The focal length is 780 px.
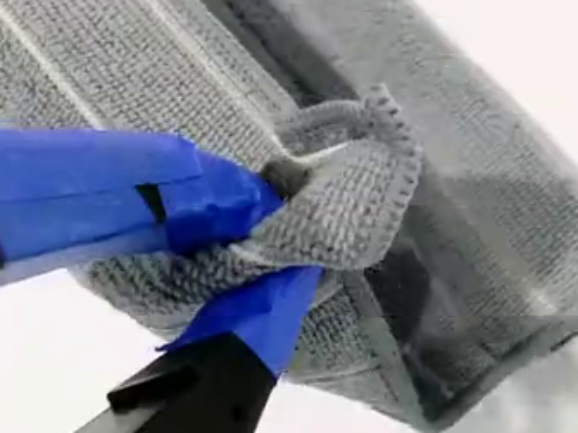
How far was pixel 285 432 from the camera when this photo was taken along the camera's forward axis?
267mm

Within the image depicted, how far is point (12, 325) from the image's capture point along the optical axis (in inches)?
11.65

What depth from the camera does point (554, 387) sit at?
0.20 metres

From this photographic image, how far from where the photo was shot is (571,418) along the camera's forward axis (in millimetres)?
203

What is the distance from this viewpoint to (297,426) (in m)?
0.26

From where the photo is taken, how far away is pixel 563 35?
0.18m

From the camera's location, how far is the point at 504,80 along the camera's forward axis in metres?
0.19

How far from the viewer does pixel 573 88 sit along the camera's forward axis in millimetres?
182

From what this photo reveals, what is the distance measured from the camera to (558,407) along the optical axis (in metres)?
0.20
